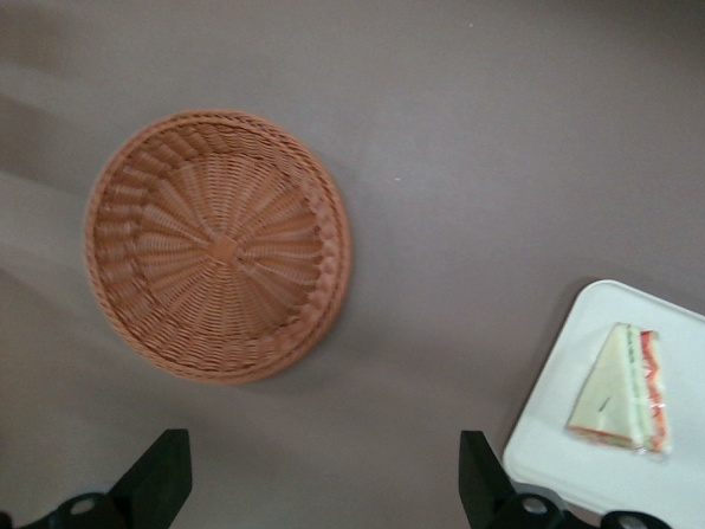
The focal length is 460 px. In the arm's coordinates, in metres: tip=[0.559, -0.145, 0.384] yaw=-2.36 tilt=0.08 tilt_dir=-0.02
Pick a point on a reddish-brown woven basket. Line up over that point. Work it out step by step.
Reddish-brown woven basket: at (219, 230)
Spot straight below the gripper: (369, 299)
Gap right in the picture ≈ -0.171 m
Gap up in the picture ≈ 0.085 m
Picture right, in the arm's axes = (cos(yaw), sin(yaw)) = (cos(-2.36), sin(-2.36)) = (-0.710, -0.704)
Picture up, in the arm's axes = (-sin(yaw), cos(yaw)) = (0.704, -0.710)
Move = gap right · picture right + gap up · picture up = -0.171 · (-0.710, -0.704) + 0.085 · (0.704, -0.710) = (0.181, 0.060) m
New position = tip + move = (0.559, -0.145) + (0.181, 0.060) = (0.740, -0.085) m
Distance to move = √(0.181² + 0.060²) = 0.191 m
Lined up already (within 0.02 m)? 0.191 ≥ 0.02, so no
